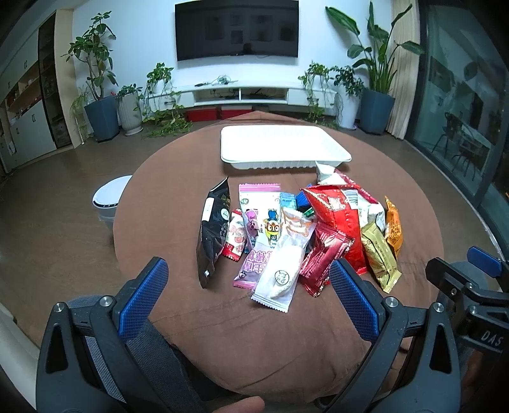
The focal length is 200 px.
As far as I can tell, the pink cartoon packet at (261,222) is 21.6 centimetres from the camera.
To fit around the black bag, the fingers should spread 3.4 centimetres.
